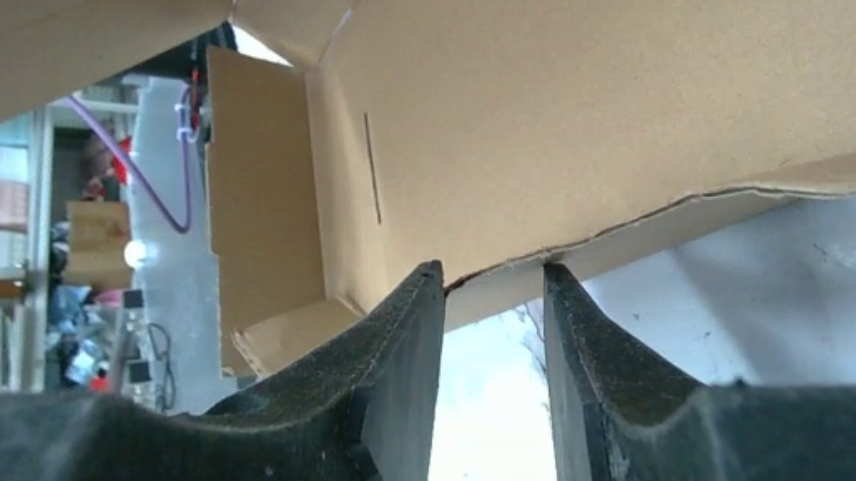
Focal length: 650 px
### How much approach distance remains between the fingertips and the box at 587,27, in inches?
3.2

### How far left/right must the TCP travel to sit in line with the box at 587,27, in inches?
right: 1.1

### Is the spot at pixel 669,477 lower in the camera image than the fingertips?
yes

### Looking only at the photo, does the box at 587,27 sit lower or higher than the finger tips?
higher

